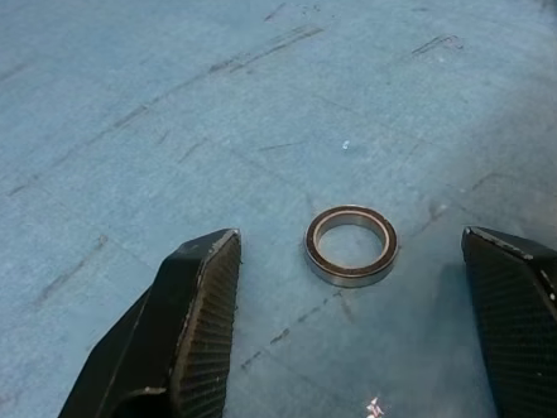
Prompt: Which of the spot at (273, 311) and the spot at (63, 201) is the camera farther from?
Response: the spot at (63, 201)

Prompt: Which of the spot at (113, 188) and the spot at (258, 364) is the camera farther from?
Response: the spot at (113, 188)

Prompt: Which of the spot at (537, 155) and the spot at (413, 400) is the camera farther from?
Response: the spot at (537, 155)

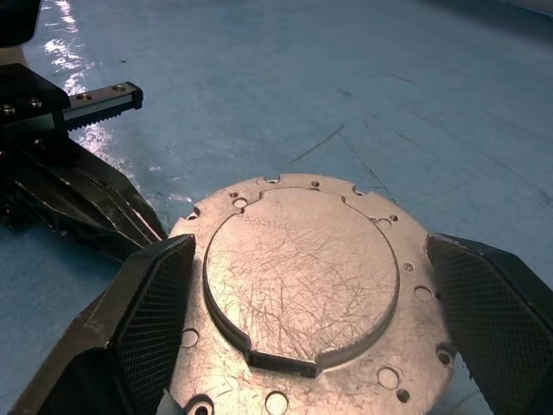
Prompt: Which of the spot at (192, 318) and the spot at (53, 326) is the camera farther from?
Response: the spot at (53, 326)

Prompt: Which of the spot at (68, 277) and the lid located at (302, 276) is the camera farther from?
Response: the spot at (68, 277)

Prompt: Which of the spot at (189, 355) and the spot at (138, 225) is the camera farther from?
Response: the spot at (138, 225)

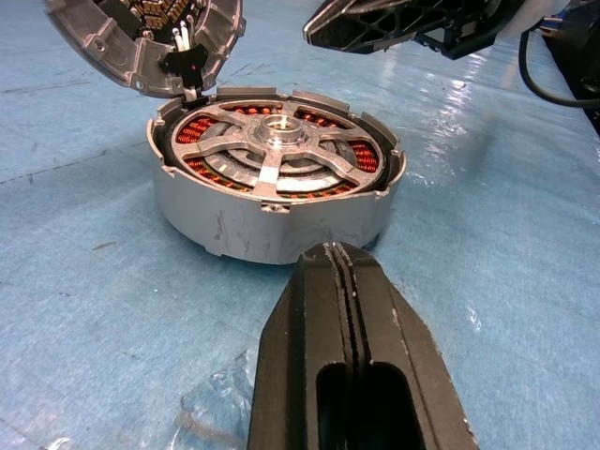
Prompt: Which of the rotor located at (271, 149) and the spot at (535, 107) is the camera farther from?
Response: the spot at (535, 107)

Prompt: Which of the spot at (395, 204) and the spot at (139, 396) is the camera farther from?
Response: the spot at (395, 204)

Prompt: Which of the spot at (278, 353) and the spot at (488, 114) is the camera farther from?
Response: the spot at (488, 114)

